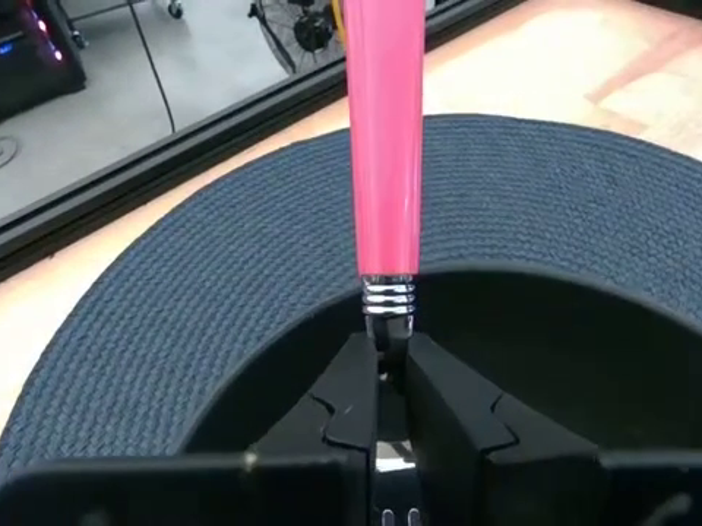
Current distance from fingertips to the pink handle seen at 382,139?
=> 4.7 centimeters
